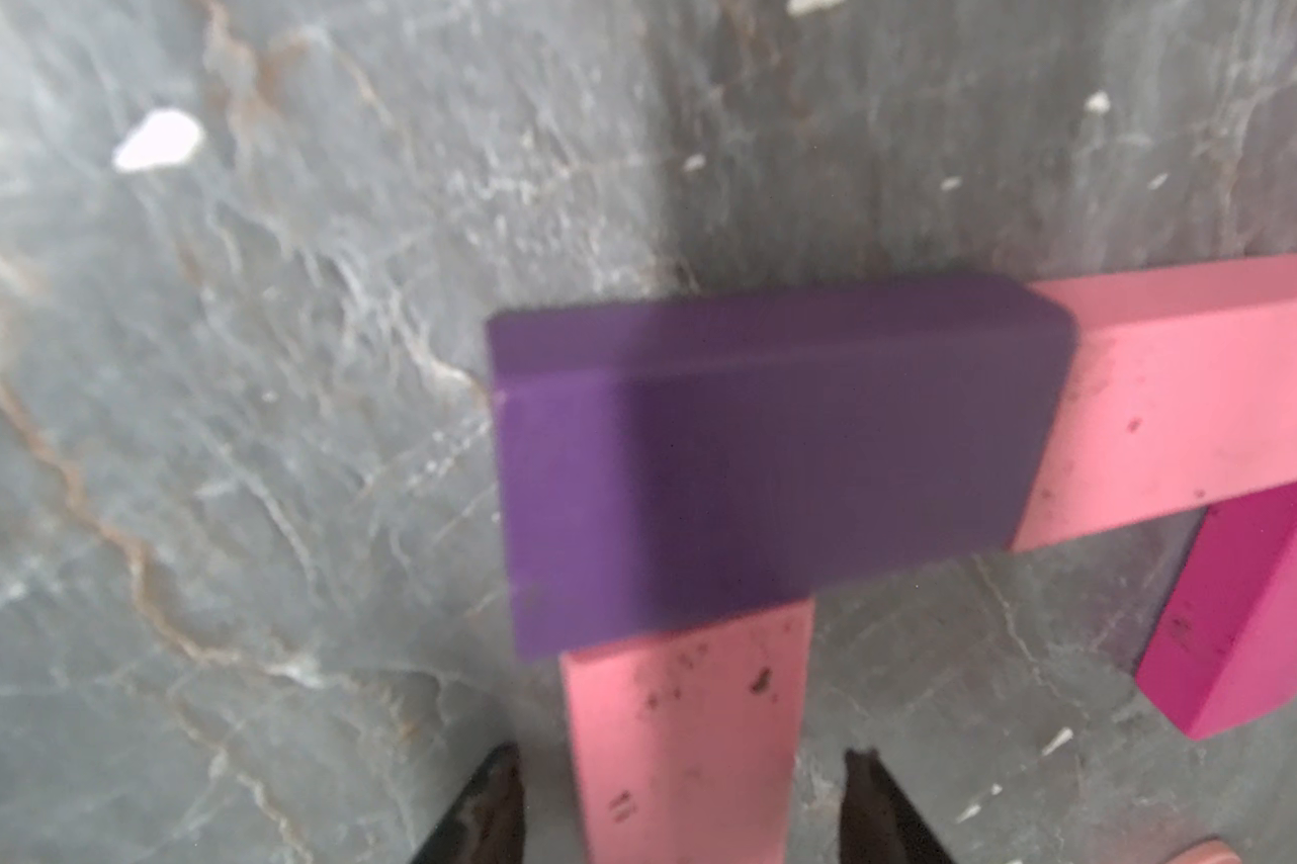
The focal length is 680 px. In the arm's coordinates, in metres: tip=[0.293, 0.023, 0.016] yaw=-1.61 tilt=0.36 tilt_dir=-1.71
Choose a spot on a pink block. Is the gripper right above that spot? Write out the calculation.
Pink block: pixel (686, 788)
Spot straight below the gripper: (695, 785)
Gap right in the picture ~ -0.003 m
Gap up in the picture ~ 0.011 m
Picture right, in the arm's axes = (cos(yaw), sin(yaw)) = (cos(-1.61), sin(-1.61)) = (-0.039, -0.999)
Picture up, in the arm's axes = (-sin(yaw), cos(yaw)) = (0.999, -0.039)
Move = gap right * picture right + gap up * picture up = -0.003 * (-0.039, -0.999) + 0.011 * (0.999, -0.039) = (0.011, 0.003) m
Target = tip + move = (0.293, 0.023) + (0.011, 0.003) = (0.304, 0.026) m
Length of the move = sqrt(0.011**2 + 0.003**2) = 0.011 m
Lined up (within 0.02 m)? 0.011 < 0.02, so yes
